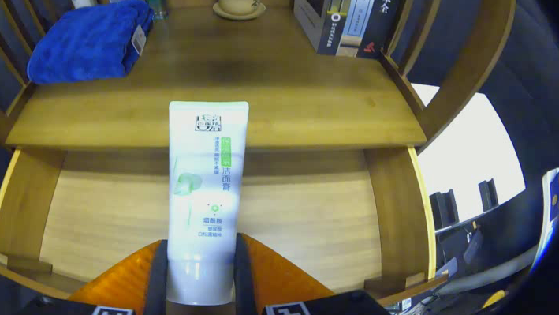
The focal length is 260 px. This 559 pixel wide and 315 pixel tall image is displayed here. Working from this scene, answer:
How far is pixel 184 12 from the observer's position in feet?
1.383

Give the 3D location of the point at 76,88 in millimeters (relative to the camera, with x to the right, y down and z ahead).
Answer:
(-283, -114, 271)

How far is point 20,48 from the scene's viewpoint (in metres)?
0.194

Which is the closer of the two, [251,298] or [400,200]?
[251,298]

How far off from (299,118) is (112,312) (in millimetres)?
281

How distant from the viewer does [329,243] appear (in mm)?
361

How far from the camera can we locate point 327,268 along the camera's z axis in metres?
0.343

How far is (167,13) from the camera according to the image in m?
0.401

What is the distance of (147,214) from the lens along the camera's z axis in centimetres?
33.4

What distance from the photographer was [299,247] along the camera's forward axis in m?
0.352

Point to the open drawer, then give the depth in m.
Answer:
(320, 217), 0.377 m

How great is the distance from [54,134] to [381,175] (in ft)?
1.559

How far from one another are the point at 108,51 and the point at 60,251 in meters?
0.354

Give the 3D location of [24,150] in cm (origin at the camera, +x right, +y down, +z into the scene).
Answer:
(-34.4, -0.4, 22.6)

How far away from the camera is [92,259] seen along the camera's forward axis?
0.906ft

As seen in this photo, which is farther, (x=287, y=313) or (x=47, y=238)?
(x=47, y=238)

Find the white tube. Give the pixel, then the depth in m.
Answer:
(206, 193), 0.134 m

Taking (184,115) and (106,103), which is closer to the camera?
(184,115)

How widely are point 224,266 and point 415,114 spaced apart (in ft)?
1.104
